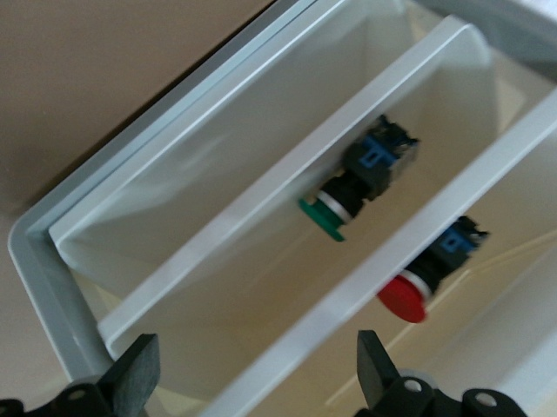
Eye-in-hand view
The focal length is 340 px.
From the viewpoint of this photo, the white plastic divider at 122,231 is 0.22 m away.
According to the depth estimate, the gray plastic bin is 0.25 m from the camera.
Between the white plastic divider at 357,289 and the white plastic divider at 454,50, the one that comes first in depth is the white plastic divider at 357,289.
